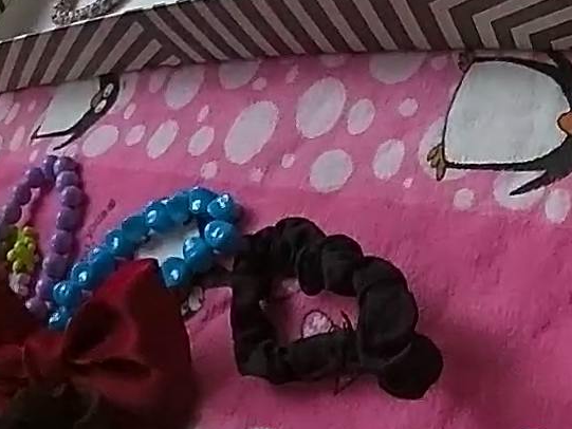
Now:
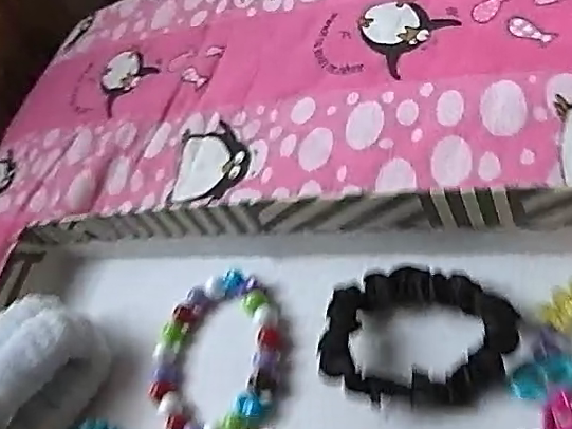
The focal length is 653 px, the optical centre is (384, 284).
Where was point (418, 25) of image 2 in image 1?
out of view
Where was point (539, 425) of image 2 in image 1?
out of view
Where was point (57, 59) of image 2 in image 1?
out of view
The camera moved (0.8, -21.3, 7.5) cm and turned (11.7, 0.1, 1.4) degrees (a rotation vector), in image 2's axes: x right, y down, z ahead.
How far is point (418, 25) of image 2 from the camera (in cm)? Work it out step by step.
Match in image 1: out of view, so can't triangulate
Depth ≈ 28.7 cm
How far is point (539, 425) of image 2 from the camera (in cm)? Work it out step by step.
Match in image 1: out of view, so can't triangulate
Depth ≈ 19.5 cm
